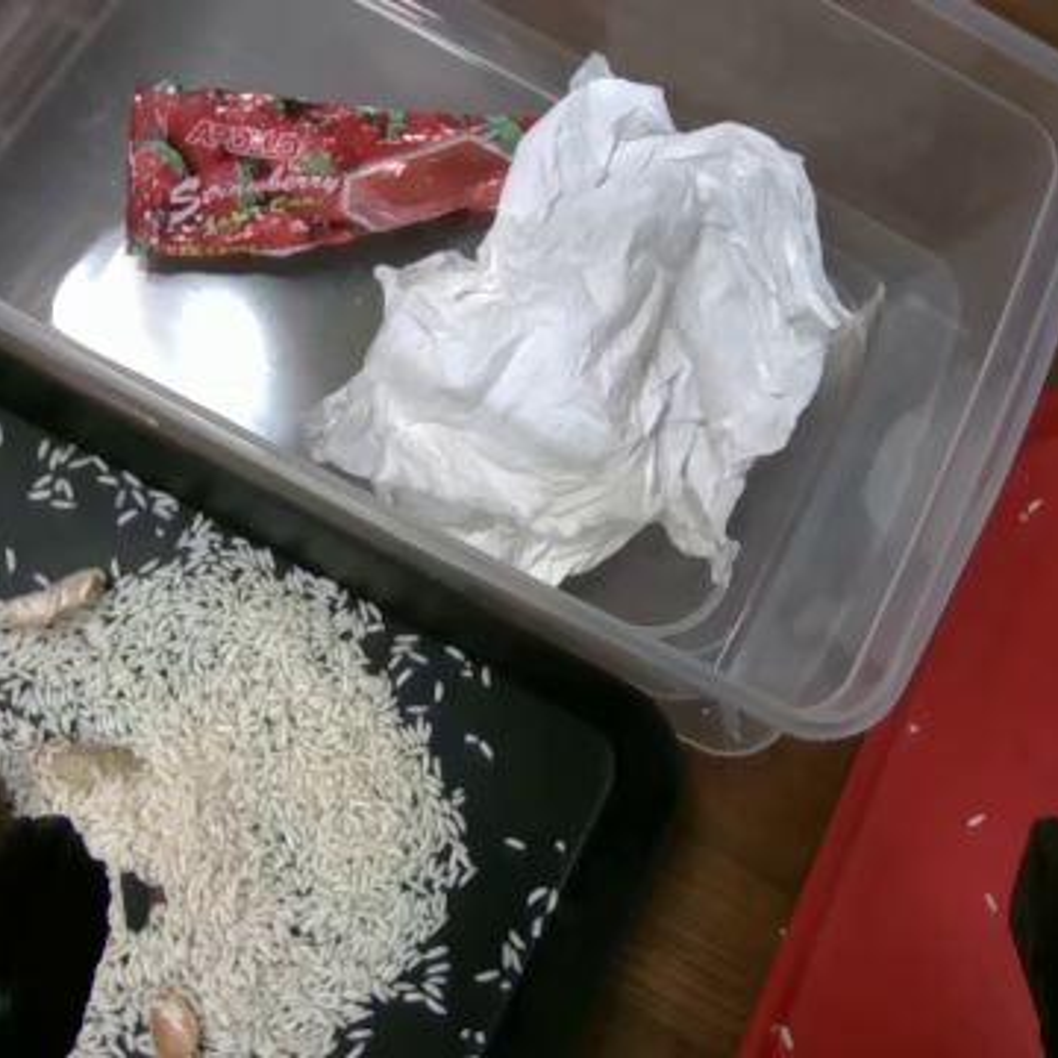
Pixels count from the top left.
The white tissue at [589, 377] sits 0.27 m from the camera.
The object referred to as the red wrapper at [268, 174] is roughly 0.11 m long.
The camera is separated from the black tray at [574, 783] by 0.29 m.
